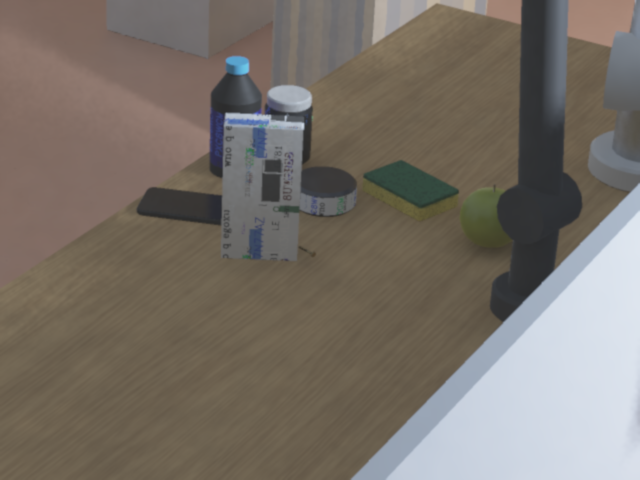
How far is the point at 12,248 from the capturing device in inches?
135.63

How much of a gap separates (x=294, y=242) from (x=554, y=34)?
44.1 cm

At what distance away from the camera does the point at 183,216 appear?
2.260 m

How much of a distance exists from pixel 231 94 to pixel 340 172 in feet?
0.576

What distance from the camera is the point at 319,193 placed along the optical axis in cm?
227.5

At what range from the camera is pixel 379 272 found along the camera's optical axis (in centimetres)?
217.4

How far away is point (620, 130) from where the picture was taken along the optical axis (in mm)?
2399

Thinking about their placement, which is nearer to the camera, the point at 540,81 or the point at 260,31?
the point at 540,81

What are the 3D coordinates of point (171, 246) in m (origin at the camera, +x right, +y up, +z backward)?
(-0.185, -0.008, -2.205)

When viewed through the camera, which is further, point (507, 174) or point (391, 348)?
point (507, 174)

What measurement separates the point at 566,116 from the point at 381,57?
0.327 m

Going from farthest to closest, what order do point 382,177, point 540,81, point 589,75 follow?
point 589,75 > point 382,177 > point 540,81

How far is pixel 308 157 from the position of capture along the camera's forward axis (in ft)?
7.932

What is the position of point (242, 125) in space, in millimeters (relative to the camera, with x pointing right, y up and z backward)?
(-92, 136, -2102)

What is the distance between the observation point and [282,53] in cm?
368.7

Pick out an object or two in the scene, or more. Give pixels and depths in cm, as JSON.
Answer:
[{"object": "sponge", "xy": [410, 190], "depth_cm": 231.3}, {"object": "box", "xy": [261, 186], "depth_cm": 213.7}]

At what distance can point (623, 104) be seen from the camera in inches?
92.94

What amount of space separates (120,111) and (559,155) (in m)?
2.153
